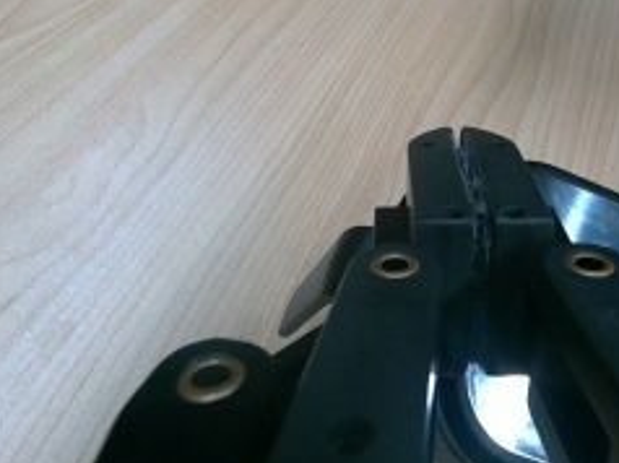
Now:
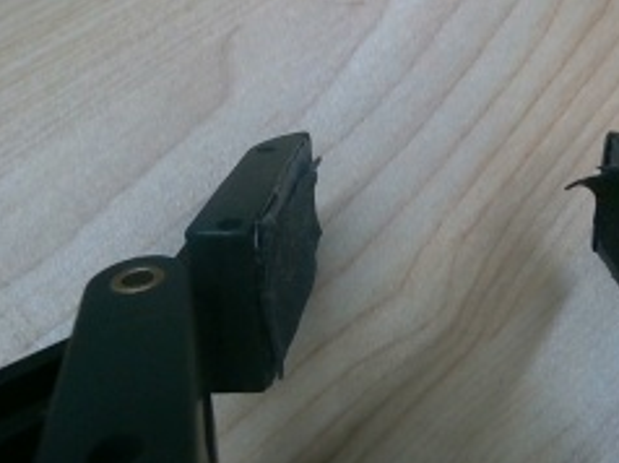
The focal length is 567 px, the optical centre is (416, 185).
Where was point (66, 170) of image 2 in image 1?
out of view
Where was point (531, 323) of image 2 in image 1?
out of view
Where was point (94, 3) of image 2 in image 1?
out of view
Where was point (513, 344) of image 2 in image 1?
out of view
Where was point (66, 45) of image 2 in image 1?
out of view
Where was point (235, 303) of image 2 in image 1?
on the gripper
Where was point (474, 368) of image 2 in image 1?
out of view
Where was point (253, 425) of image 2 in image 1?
out of view
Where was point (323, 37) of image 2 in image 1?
out of view
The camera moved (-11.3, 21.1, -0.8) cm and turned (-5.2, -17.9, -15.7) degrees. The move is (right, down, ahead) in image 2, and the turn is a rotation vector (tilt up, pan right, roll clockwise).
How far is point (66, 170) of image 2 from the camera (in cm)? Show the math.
Same point in image 1: out of view, so can't triangulate
Depth ~ 11.0 cm
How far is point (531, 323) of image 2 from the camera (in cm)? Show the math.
Same point in image 1: out of view, so can't triangulate
Depth ~ 11.0 cm
